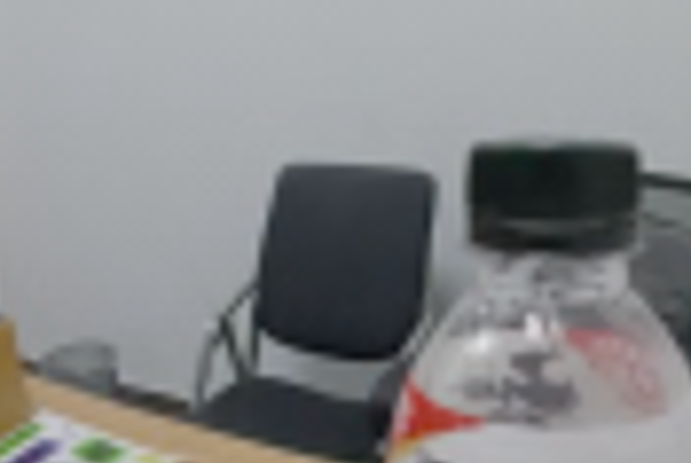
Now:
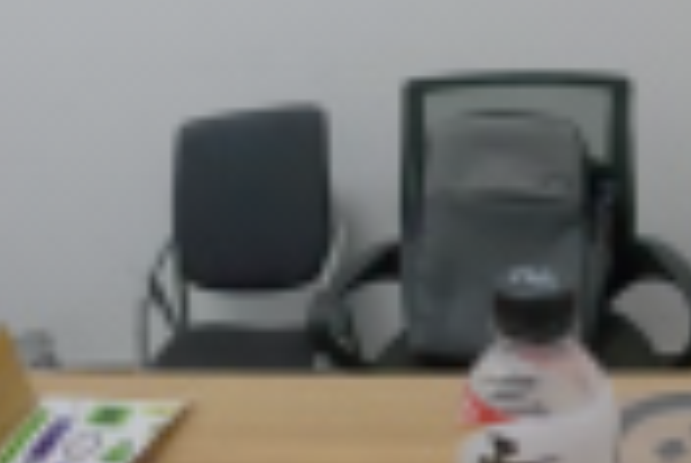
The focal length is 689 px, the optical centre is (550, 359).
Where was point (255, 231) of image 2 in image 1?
[340, 292]
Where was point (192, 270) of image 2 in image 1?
[266, 318]
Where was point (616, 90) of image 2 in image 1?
out of view
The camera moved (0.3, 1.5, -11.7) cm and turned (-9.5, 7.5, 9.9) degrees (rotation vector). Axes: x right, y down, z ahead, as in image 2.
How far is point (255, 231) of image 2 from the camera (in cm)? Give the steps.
In image 1: (340, 292)
Lens distortion: too large to triangulate
Depth ≈ 135.1 cm
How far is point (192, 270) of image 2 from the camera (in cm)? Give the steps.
In image 1: (266, 318)
Lens distortion: too large to triangulate
Depth ≈ 137.2 cm
